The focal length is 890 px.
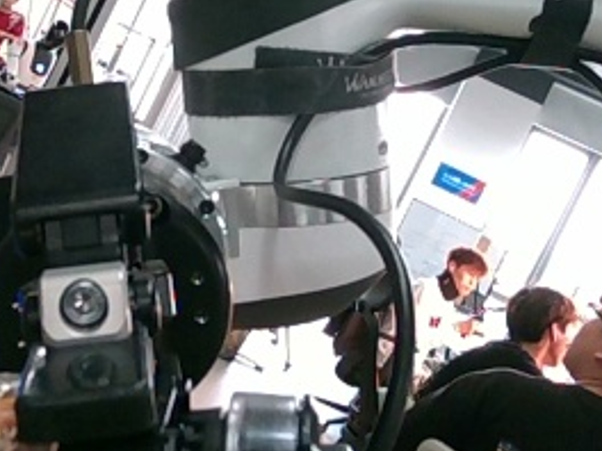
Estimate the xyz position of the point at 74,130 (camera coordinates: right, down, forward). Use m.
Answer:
(-0.048, -0.020, 0.183)

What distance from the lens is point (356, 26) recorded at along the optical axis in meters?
0.39

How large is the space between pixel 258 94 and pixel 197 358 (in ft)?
0.61

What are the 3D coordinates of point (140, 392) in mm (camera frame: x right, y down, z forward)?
(-28, 29, 153)

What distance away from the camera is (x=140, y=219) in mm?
179

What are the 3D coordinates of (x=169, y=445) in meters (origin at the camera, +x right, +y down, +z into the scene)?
(-0.022, 0.037, 0.149)

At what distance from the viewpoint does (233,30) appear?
389mm

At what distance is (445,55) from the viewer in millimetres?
428

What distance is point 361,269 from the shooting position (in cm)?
40.7

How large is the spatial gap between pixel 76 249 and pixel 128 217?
0.01m

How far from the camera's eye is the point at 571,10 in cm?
39.5

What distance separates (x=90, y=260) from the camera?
171 mm

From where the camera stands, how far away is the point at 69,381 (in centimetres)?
15.3

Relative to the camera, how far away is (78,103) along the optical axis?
7.50 inches
